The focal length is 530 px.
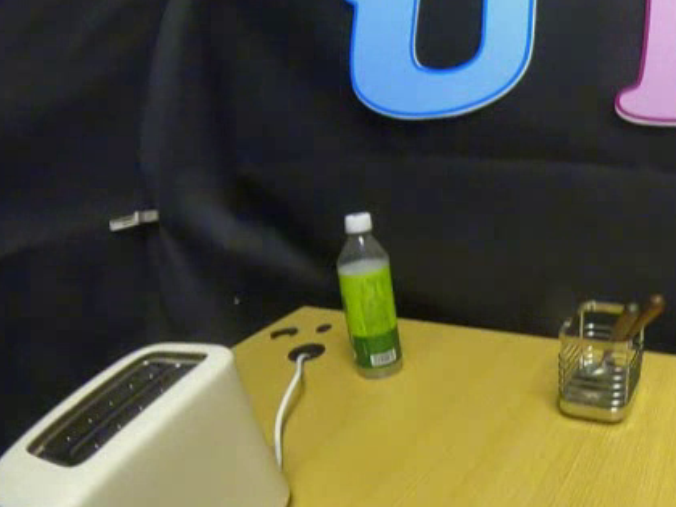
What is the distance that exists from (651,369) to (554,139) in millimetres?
358

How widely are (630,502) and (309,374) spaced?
45.3cm

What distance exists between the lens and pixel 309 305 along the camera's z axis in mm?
994

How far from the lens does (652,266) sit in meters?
0.58

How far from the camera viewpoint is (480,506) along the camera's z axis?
0.36m

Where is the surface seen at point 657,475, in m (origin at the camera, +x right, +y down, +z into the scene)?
(0.252, 0.209, 0.335)

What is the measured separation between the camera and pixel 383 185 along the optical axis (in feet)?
2.67

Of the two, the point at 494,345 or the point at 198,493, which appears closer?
the point at 198,493

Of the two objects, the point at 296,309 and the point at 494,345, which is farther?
the point at 296,309

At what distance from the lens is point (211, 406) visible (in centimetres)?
35.5

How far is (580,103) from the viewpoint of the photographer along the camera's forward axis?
1.959 ft

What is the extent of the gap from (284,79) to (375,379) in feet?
1.97

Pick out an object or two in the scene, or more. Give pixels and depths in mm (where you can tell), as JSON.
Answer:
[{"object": "green-labelled bottle", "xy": [369, 298], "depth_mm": 624}, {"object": "wooden table", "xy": [535, 485], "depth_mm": 370}, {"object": "white toaster", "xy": [144, 494]}]

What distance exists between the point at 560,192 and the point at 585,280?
14.3 centimetres

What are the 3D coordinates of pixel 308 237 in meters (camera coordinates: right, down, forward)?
(-0.054, -0.033, 0.945)

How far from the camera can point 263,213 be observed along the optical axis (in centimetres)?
100.1

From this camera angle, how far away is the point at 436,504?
380 millimetres

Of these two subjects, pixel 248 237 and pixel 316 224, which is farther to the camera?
pixel 248 237
